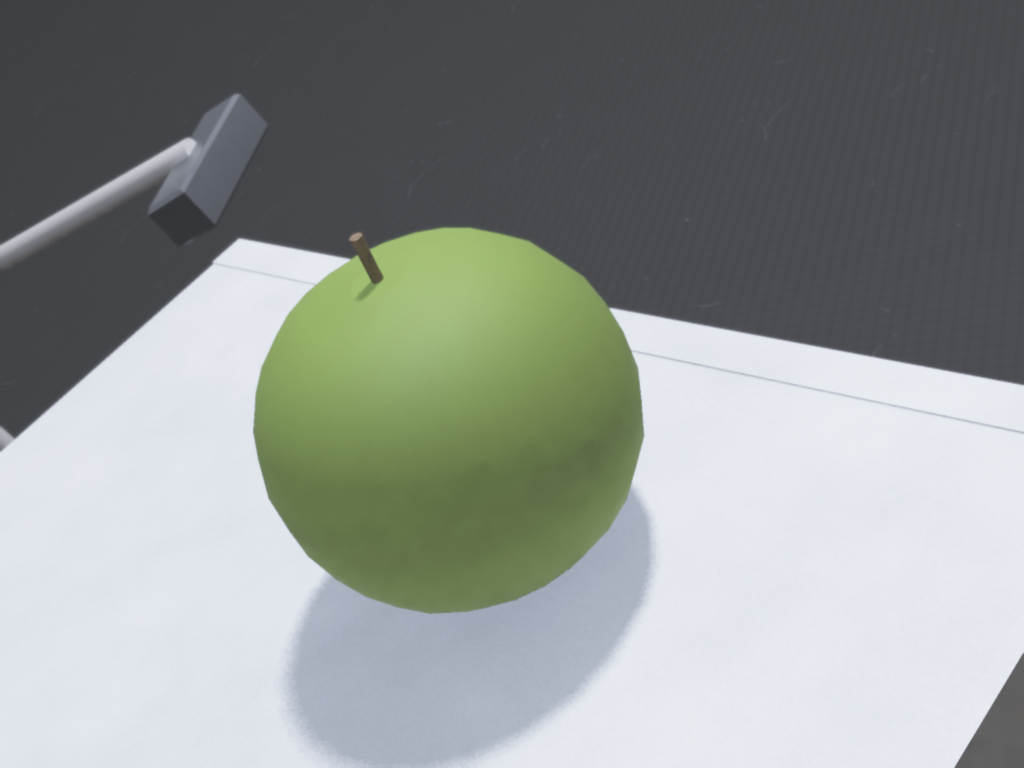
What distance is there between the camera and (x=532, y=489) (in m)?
0.275

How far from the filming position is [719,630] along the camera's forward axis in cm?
28.9

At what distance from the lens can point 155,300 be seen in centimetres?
126.3

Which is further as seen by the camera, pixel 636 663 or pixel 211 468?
pixel 211 468

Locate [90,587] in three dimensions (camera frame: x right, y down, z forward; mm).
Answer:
(-104, 50, 373)

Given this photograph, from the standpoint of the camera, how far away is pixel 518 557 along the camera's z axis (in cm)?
28.2

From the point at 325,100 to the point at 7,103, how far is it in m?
0.536

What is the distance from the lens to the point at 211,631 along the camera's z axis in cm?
34.3

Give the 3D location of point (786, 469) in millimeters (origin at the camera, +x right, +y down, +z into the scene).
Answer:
(57, 18, 316)

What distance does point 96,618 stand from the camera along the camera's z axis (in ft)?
1.189

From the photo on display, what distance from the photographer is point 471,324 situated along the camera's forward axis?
27.5 centimetres

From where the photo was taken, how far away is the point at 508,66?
1362 millimetres

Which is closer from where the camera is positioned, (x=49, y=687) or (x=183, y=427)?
(x=49, y=687)

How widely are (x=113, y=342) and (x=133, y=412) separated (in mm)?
834

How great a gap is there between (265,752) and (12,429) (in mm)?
941

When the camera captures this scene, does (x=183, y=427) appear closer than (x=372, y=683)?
No

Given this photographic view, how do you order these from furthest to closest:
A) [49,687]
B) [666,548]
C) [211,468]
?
1. [211,468]
2. [49,687]
3. [666,548]

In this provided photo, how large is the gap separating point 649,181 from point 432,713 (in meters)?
0.858

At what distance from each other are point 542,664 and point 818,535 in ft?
0.197

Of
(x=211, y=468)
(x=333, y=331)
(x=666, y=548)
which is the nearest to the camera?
(x=333, y=331)

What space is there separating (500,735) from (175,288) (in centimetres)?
102.8

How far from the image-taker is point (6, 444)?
89.3cm

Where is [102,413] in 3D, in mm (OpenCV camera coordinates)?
(-118, 8, 436)
